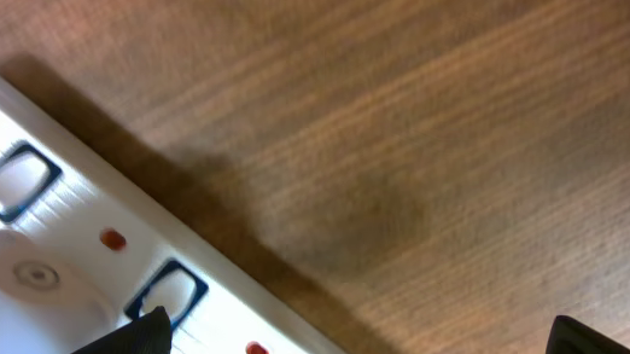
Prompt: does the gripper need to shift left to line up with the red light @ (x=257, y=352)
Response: yes

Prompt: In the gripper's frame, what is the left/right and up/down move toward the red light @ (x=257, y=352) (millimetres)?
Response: 31 millimetres left, then 24 millimetres down

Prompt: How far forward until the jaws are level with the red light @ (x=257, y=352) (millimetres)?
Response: 16 millimetres

